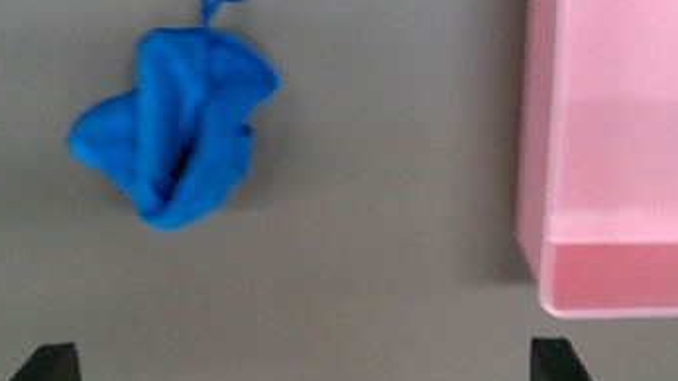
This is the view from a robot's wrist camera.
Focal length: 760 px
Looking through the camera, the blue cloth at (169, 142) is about 20.4 inches away.
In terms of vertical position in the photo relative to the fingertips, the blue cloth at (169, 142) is further up.
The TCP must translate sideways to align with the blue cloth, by 4.5 inches left.
